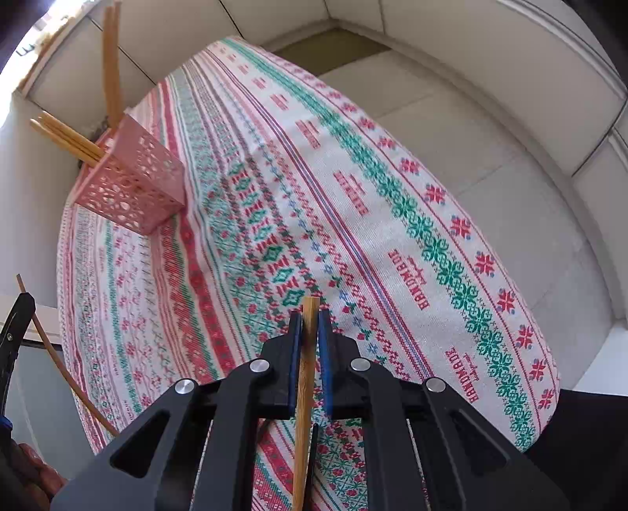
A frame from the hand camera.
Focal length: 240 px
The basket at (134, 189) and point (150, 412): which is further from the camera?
the basket at (134, 189)

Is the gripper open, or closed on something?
Closed on a stick

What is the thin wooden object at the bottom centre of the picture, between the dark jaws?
Stick

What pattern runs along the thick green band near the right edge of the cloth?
Repeating geometric floral shapes

